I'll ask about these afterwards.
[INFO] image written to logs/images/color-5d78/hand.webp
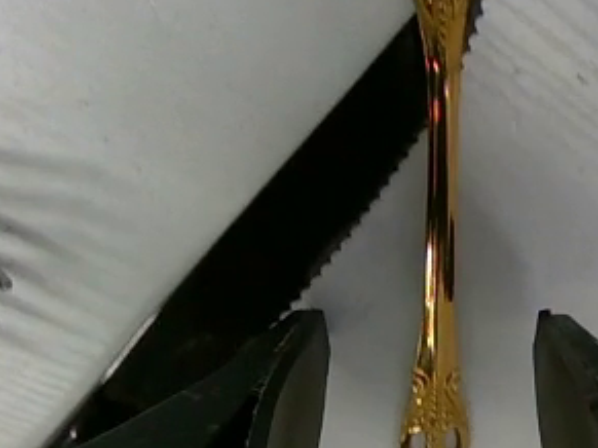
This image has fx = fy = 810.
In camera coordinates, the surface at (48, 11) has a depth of 126 mm.
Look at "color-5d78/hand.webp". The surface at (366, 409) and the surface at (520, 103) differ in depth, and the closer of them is the surface at (520, 103).
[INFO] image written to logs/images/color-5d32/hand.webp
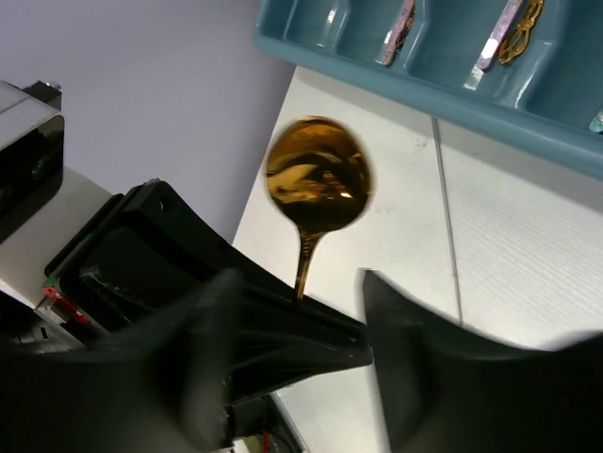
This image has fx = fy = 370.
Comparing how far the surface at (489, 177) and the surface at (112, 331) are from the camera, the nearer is the surface at (112, 331).
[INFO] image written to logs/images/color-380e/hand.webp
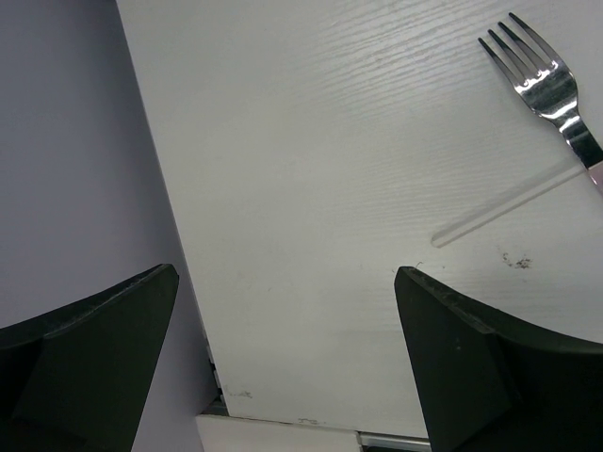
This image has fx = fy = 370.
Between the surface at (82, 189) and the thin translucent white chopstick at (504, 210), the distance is 333 mm.
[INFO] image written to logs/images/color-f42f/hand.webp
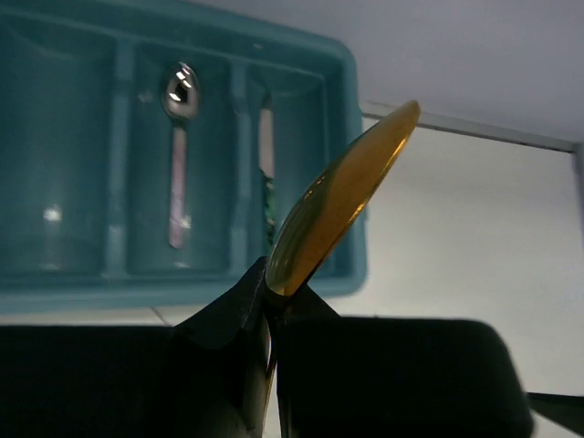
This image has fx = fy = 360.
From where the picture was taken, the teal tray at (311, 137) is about 461 mm away.
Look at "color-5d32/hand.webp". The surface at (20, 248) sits 141 mm from the camera.
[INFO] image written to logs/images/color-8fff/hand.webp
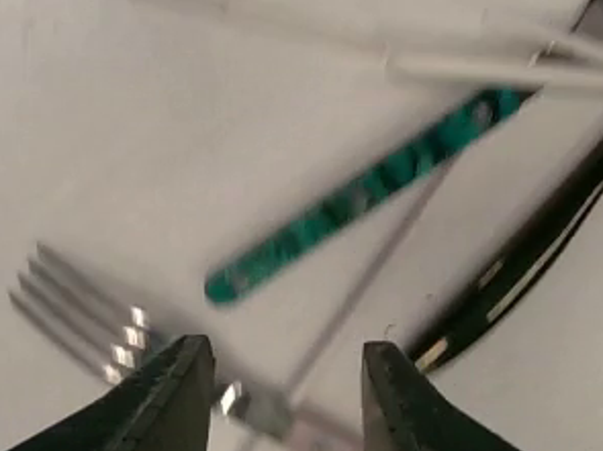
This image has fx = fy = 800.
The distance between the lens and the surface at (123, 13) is 242 mm.
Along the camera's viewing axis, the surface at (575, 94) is 260 mm out.
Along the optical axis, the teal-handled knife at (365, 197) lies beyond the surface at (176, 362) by 126 mm.
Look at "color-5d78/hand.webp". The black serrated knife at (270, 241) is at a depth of 144 mm.
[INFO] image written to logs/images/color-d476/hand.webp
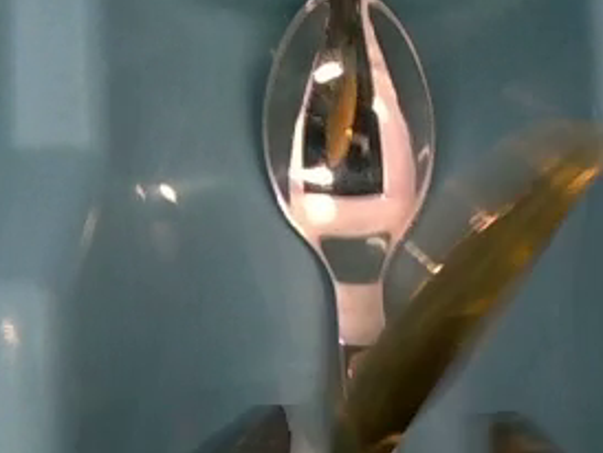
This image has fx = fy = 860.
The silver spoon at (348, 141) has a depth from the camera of 203 mm.
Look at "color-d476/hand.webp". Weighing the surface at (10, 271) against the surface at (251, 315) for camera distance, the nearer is the surface at (10, 271).
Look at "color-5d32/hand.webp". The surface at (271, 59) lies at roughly 600 mm from the camera.
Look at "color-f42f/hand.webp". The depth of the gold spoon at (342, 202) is 89 mm.
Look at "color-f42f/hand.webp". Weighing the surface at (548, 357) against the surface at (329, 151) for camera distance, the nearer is the surface at (329, 151).
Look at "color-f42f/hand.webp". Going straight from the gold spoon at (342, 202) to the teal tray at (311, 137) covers 388 mm.
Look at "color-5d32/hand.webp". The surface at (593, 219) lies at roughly 275 mm from the camera.
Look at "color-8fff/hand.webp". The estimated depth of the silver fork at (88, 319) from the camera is 257 mm.
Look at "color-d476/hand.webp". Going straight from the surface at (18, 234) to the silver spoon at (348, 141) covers 79 mm.
